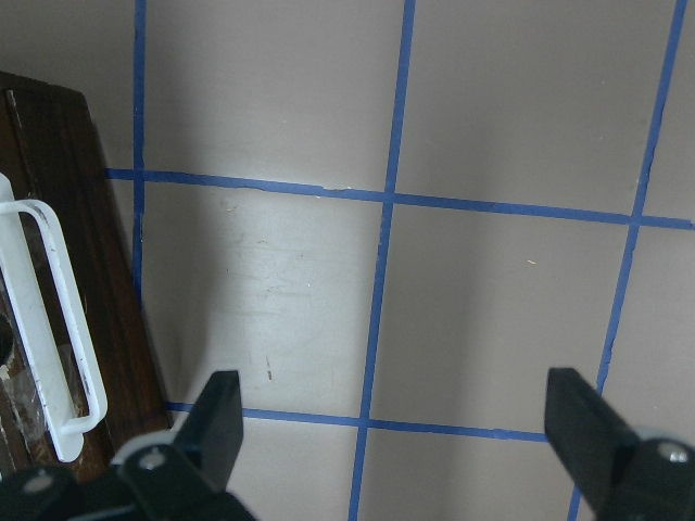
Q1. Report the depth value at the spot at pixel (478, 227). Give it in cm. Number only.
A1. 48.6

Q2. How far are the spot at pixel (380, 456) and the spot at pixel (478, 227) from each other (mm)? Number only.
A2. 260

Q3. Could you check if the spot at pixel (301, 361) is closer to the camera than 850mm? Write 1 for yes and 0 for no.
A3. 1

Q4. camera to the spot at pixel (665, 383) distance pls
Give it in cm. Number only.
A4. 51.9

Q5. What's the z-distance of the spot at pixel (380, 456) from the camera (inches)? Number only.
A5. 21.1

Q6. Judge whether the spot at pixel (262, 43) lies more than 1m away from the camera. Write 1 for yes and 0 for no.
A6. 0

